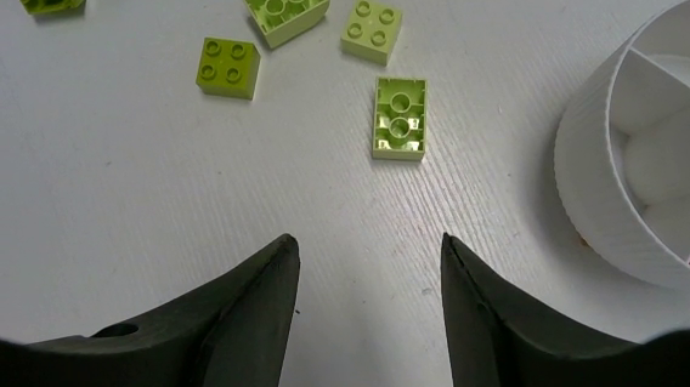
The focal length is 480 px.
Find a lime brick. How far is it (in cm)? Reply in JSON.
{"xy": [227, 70], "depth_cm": 29.3}
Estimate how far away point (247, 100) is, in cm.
31.3
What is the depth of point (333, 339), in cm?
29.0
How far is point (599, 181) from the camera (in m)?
0.227
